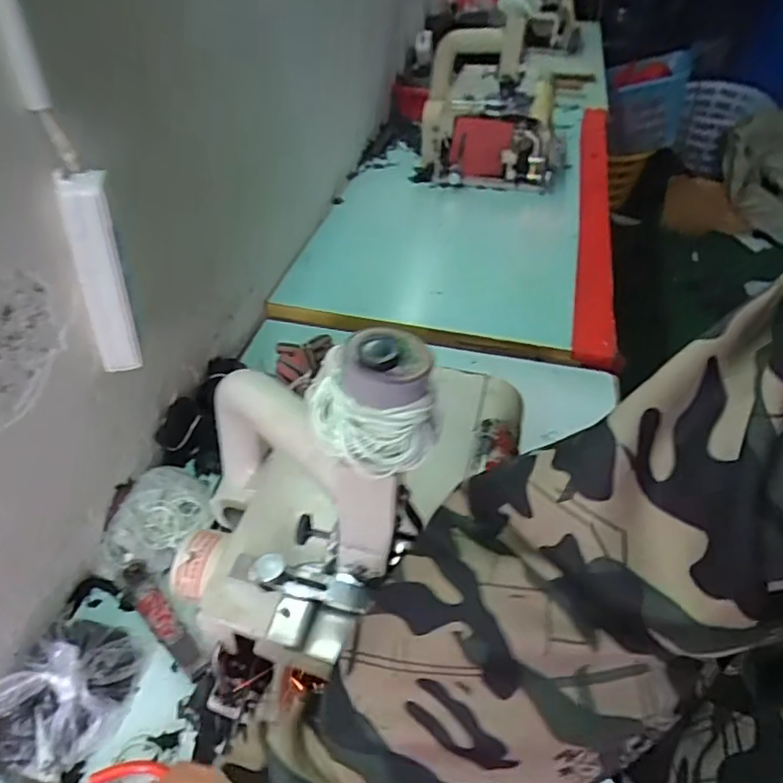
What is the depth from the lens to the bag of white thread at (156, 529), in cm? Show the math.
Opposite edges: (186, 468), (114, 579)
True size across the view ≈ 14.9 cm
Size in pixels = sqrt((186 - 114)^2 + (579 - 468)^2) = 132 px
Focal length ≈ 570 px
Distance from the camera = focal length * true size / size in pixels = 570 * 14.9 / 132 = 64.3 cm
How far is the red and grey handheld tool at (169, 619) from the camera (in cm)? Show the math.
Opposite edges: (125, 565), (200, 675)
True size across the view ≈ 13.4 cm
Size in pixels = sqrt((200 - 125)^2 + (675 - 565)^2) = 133 px
Distance from the camera = focal length * true size / size in pixels = 570 * 13.4 / 133 = 57.4 cm
